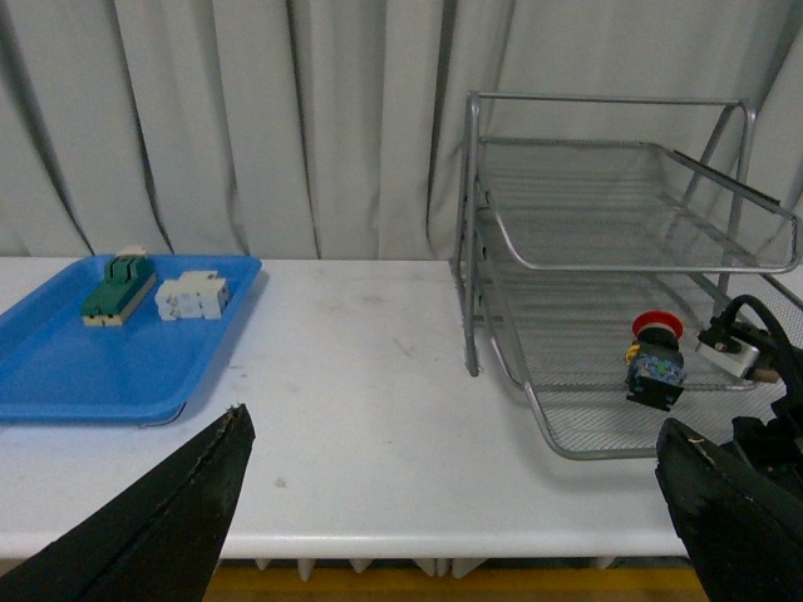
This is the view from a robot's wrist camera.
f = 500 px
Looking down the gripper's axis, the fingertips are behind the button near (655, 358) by 23 centimeters.
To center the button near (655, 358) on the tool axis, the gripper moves 19 centimeters to the right and 15 centimeters down.
